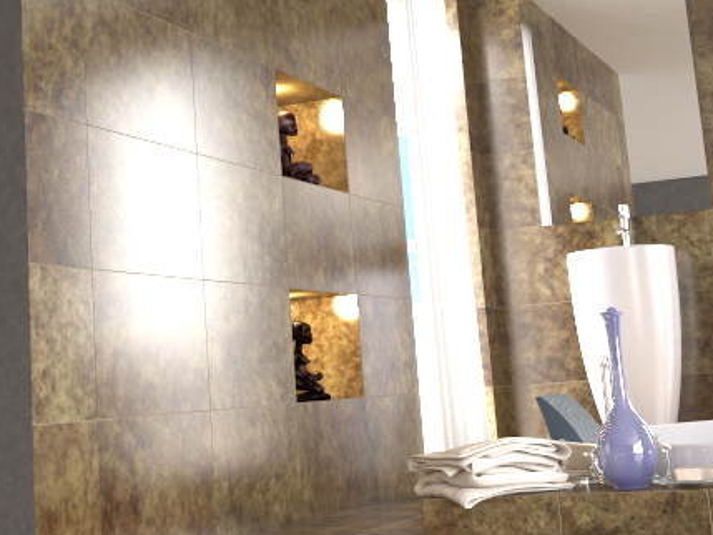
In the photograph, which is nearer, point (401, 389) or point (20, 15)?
point (20, 15)

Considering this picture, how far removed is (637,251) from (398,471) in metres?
1.54

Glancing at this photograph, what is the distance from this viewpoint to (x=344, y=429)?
16.1 feet

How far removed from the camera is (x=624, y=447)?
11.1ft

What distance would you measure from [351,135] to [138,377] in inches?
72.1

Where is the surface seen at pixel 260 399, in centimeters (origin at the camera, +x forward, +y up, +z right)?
(431, -38, -29)

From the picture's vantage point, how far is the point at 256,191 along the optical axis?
174 inches

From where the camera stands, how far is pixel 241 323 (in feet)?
13.9

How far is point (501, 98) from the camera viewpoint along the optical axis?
6828 mm

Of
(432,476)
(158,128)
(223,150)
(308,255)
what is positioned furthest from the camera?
(308,255)

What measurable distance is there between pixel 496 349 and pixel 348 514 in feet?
6.96

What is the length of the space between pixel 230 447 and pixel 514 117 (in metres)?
3.16

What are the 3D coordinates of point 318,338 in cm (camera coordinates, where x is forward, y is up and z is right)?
(517, -24, -14)

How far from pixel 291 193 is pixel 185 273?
82 cm

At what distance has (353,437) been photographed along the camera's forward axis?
4964mm

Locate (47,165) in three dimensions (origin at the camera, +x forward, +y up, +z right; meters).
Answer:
(3.34, 0.24, -0.73)

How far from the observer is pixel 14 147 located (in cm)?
327

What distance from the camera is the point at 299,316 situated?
17.1ft

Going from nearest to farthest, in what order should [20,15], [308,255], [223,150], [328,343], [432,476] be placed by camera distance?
1. [20,15]
2. [432,476]
3. [223,150]
4. [308,255]
5. [328,343]

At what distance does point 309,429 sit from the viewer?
4630 millimetres

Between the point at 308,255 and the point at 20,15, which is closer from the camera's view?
the point at 20,15

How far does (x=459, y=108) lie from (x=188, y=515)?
10.8 ft
